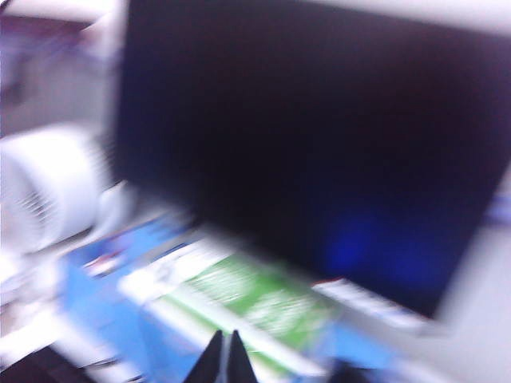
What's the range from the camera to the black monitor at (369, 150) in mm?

393

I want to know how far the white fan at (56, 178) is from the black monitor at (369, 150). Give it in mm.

487

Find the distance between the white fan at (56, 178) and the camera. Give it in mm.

588

